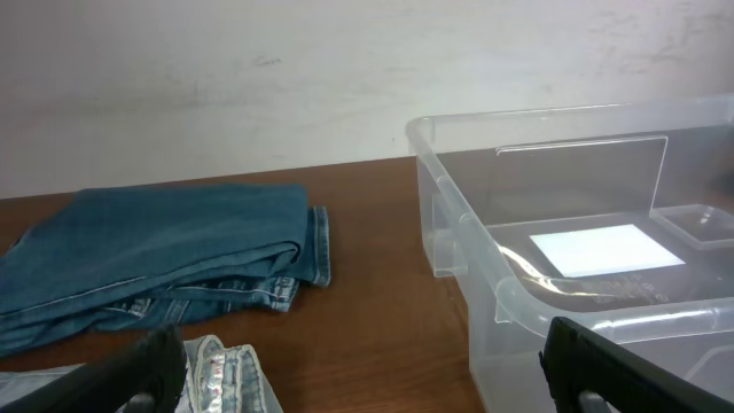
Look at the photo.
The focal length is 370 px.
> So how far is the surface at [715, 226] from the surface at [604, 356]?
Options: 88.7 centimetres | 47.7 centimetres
47.7 centimetres
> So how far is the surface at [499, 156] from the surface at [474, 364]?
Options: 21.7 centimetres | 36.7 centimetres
21.7 centimetres
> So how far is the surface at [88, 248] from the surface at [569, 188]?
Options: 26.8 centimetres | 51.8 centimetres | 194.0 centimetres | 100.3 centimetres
51.8 centimetres
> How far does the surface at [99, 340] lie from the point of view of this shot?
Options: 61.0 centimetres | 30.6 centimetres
30.6 centimetres
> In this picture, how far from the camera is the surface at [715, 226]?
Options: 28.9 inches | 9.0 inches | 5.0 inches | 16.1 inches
16.1 inches
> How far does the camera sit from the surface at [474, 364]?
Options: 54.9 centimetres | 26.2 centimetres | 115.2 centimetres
26.2 centimetres
